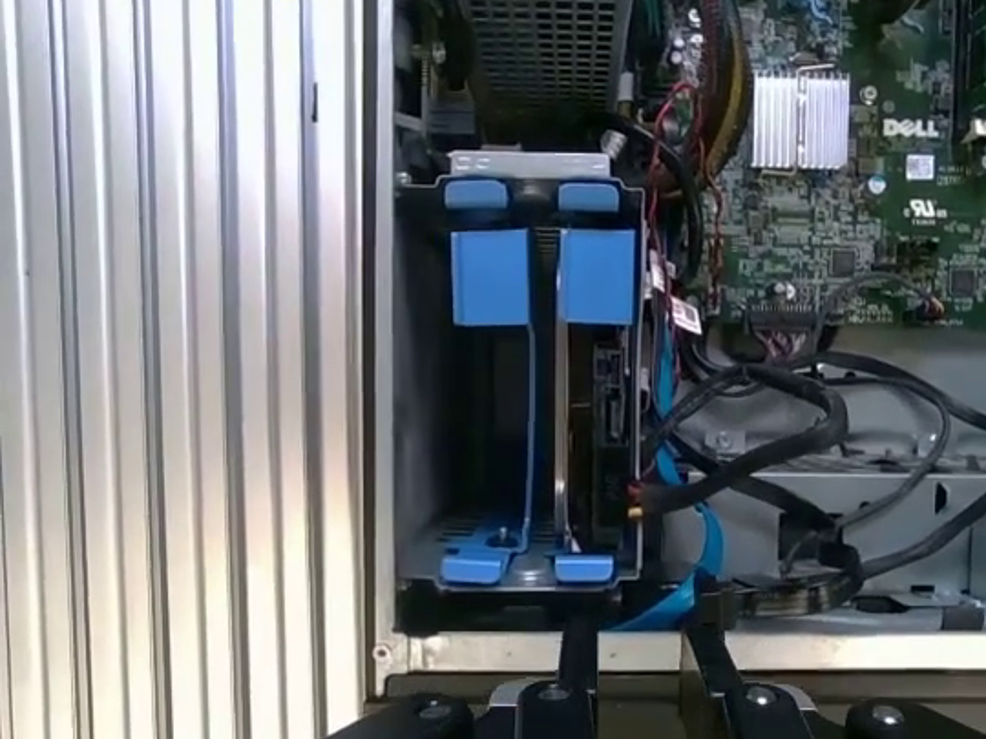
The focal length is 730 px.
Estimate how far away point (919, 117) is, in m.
0.338
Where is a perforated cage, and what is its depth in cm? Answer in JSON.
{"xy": [550, 42], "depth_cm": 23.9}
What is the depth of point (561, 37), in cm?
23.5
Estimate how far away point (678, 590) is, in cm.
20.0
